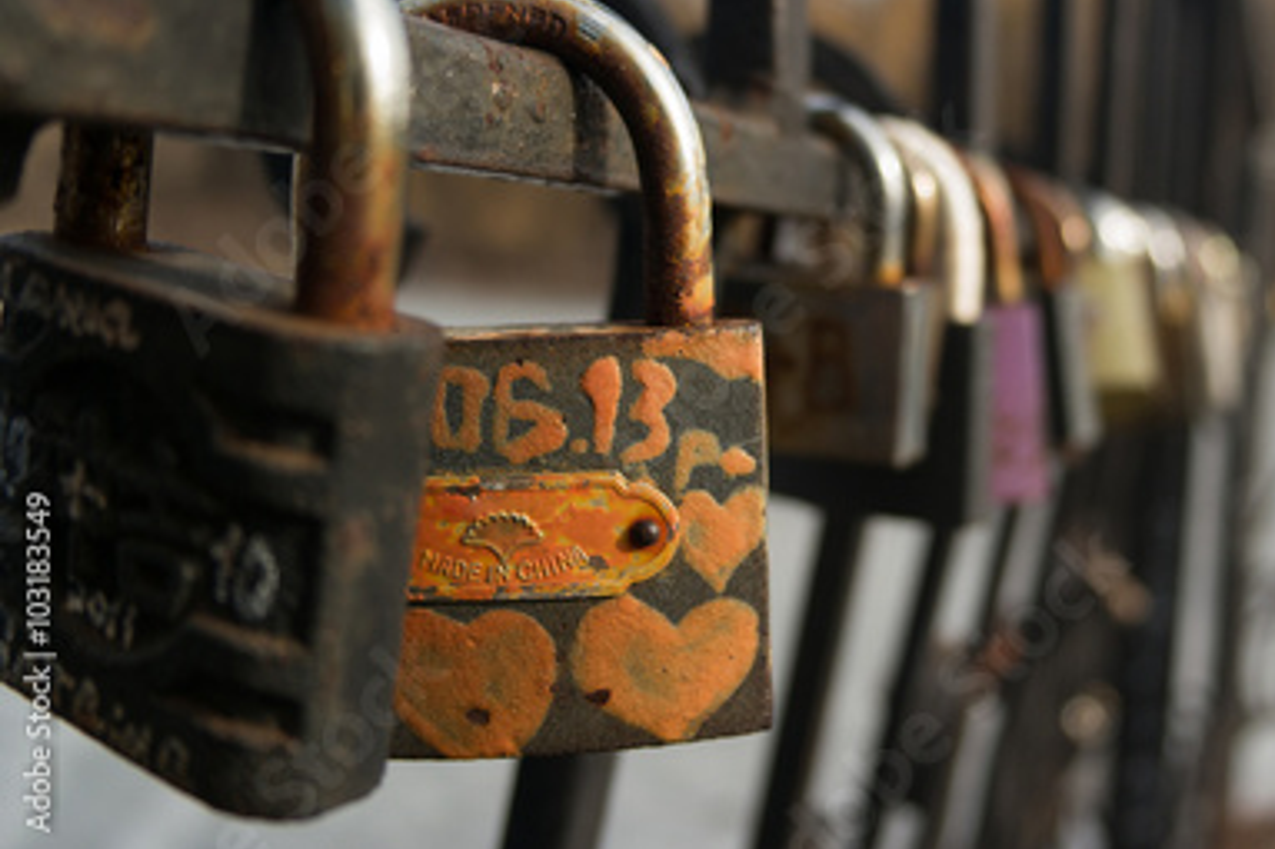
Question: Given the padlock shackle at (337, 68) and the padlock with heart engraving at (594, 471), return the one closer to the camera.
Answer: The padlock shackle.

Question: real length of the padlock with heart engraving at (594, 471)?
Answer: About 9.0cm.

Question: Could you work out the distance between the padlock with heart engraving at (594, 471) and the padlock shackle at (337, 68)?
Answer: About 6.6cm.

